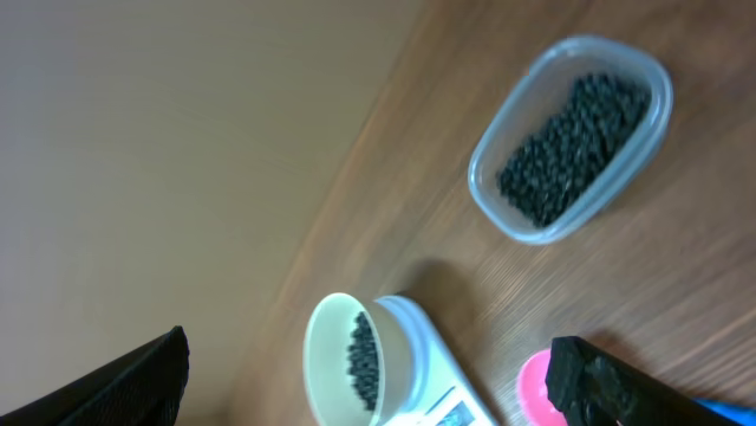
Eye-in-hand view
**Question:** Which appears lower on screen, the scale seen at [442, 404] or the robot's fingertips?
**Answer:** The scale seen at [442, 404] is lower in the camera image.

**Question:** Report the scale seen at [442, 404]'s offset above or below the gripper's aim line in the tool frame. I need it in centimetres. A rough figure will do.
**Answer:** The up/down move of the end effector in its own frame that lines it up with the scale seen at [442, 404] is 30 centimetres down.

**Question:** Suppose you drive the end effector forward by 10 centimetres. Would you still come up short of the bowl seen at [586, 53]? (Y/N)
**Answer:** Y

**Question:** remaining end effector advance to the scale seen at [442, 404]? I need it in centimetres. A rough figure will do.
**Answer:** Something like 23 centimetres.

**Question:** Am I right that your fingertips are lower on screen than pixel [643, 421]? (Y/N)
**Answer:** N.

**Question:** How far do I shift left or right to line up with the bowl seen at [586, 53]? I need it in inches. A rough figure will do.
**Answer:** About 6 inches right.

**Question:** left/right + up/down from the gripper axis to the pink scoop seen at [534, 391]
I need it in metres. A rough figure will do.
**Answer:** The in-plane displacement from the gripper axis to the pink scoop seen at [534, 391] amounts to 0.14 metres right and 0.22 metres down.

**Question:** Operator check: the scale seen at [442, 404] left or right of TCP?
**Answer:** Should be right.

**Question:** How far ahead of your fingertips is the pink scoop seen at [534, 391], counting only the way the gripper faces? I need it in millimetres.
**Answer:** Looks like 173 millimetres.

